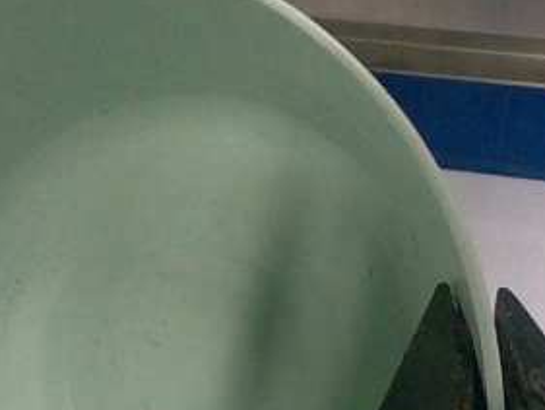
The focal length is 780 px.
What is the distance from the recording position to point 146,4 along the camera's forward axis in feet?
0.34

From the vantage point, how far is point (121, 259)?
144 millimetres

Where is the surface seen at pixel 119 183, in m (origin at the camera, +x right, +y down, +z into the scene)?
(-0.026, -0.004, 0.141)

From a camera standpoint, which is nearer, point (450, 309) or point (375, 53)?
point (450, 309)

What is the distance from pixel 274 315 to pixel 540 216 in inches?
15.02

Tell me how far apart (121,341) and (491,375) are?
0.270ft

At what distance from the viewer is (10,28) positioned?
0.12 meters

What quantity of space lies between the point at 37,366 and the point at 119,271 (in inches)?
0.88

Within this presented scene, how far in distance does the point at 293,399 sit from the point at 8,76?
69mm

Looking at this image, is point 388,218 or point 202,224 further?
point 202,224

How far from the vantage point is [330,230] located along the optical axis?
0.414 ft

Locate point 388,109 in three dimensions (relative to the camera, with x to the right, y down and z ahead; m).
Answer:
(0.013, -0.010, 0.082)

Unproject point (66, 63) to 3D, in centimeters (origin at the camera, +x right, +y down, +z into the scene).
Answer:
(-3.1, -2.2, 12.4)

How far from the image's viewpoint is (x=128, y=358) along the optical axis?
14.6 centimetres

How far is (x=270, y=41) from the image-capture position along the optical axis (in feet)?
0.32

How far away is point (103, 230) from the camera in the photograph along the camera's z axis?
0.14 metres

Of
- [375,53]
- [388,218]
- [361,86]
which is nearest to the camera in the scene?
[361,86]

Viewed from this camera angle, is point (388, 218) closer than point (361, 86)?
No

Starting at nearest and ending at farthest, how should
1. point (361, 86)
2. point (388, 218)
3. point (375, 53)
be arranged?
point (361, 86), point (388, 218), point (375, 53)

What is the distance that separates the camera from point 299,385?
0.13 metres

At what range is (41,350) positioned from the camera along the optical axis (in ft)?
0.49

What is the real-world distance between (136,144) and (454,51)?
1.112 feet

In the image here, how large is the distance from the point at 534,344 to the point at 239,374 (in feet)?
0.22
